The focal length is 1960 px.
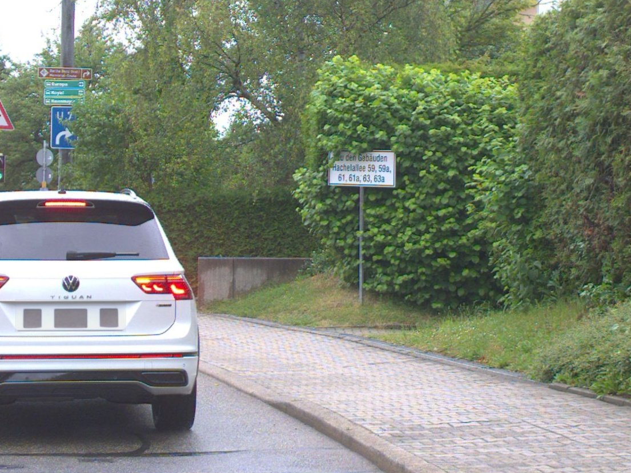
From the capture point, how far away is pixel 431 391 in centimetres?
1604

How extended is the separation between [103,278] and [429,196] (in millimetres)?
12090

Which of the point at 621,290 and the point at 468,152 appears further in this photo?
the point at 468,152

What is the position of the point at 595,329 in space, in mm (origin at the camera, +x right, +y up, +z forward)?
(2565, -846, 18002)

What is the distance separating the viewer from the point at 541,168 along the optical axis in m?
20.4

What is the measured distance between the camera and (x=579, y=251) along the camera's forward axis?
64.4ft

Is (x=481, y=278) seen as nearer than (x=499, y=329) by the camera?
No

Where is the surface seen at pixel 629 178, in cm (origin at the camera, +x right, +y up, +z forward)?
(291, 53, 1823)

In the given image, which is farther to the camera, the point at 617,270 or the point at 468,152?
the point at 468,152

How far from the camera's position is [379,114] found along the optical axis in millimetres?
24296

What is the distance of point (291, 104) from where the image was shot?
3381cm

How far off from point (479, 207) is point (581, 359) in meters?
8.56

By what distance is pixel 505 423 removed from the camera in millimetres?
13120

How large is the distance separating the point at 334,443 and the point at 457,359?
5950 millimetres

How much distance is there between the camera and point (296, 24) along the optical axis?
110ft

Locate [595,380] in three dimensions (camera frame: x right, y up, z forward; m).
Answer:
(2.15, -1.09, 15.03)

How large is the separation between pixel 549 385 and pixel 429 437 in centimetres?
346

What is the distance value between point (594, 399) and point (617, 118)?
3.99 m

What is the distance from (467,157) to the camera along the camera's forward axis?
23.8 m

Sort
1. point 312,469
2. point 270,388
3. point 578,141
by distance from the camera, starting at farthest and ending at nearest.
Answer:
point 578,141 → point 270,388 → point 312,469

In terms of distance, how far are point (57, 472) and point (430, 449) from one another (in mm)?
2273

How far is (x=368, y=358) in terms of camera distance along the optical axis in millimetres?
19624

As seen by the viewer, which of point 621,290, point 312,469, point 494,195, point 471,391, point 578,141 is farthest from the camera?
point 494,195
